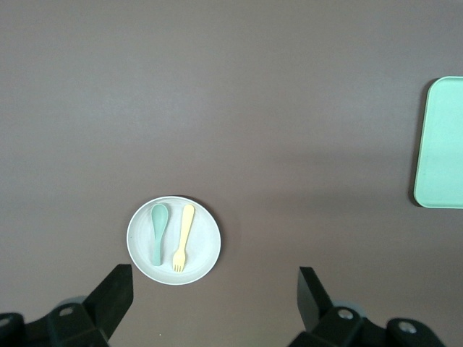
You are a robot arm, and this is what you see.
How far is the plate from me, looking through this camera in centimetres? 60.6 cm
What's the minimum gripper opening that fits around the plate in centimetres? 19.9 cm
